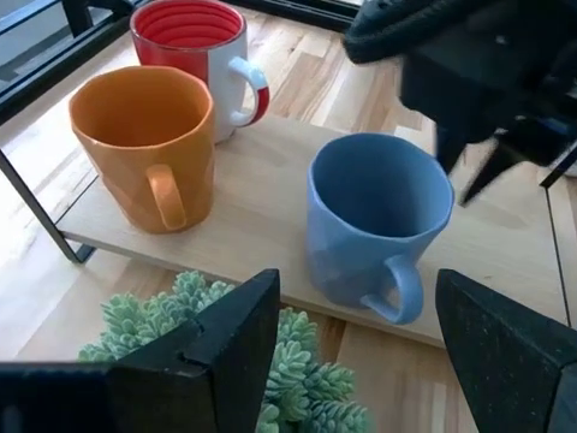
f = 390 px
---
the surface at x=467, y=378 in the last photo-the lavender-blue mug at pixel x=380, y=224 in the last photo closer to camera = surface at x=467, y=378 in the last photo
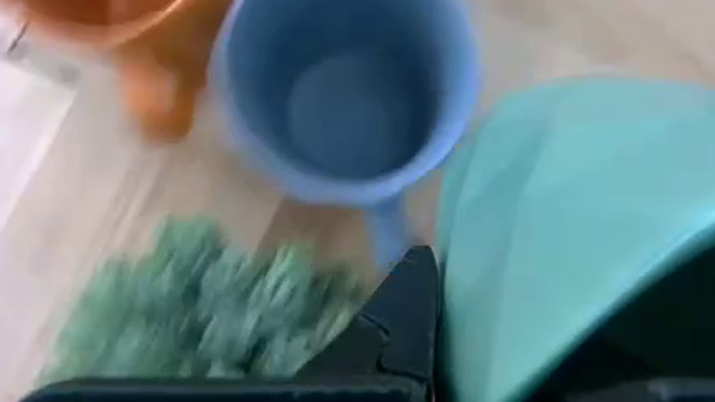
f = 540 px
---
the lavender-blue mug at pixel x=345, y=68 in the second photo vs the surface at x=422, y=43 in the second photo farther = lavender-blue mug at pixel x=345, y=68 in the second photo
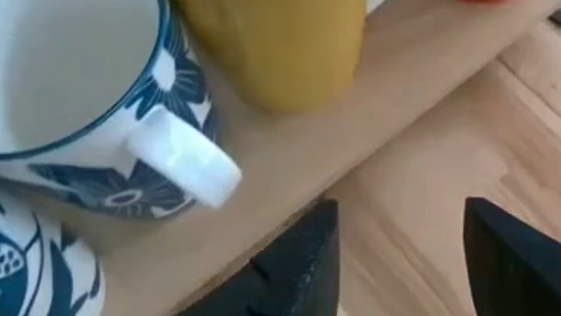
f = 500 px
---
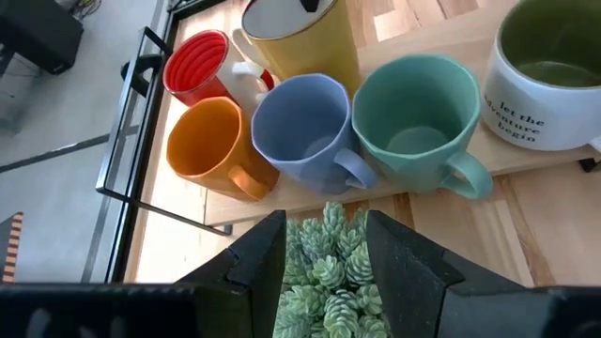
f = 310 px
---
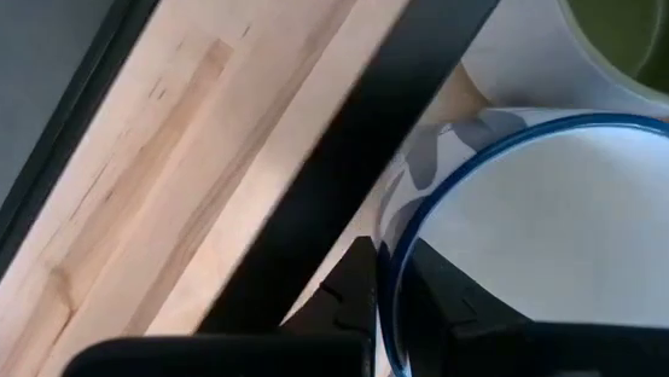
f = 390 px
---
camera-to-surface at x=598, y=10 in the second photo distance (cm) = 27
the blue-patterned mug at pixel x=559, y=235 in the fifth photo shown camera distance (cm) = 11
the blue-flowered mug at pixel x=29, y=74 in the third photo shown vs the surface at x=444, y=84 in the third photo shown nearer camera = blue-flowered mug at pixel x=29, y=74 in the third photo shown
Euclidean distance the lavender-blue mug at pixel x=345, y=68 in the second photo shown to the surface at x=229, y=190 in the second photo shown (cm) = 10
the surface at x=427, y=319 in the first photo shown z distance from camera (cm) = 28
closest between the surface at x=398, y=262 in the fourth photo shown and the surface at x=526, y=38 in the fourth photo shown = surface at x=398, y=262 in the fourth photo shown
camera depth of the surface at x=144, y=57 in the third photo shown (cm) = 17
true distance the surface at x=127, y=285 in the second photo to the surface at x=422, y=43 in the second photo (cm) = 15
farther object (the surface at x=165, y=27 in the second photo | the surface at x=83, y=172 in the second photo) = surface at x=83, y=172 in the second photo
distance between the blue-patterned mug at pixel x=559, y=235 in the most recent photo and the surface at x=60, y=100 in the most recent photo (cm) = 27
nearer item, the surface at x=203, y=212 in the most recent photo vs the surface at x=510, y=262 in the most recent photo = surface at x=510, y=262 in the most recent photo
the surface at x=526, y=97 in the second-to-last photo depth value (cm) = 21
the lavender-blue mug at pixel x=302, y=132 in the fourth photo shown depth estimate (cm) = 31
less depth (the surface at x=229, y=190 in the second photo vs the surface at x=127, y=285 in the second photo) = surface at x=127, y=285 in the second photo
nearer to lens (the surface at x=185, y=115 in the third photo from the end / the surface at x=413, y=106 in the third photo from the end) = surface at x=185, y=115 in the third photo from the end
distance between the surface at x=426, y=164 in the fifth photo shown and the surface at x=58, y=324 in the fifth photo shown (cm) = 27
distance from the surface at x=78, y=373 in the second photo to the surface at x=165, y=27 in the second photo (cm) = 13
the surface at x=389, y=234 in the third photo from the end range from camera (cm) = 28
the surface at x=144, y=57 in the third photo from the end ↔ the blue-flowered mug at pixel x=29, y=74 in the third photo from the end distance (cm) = 5
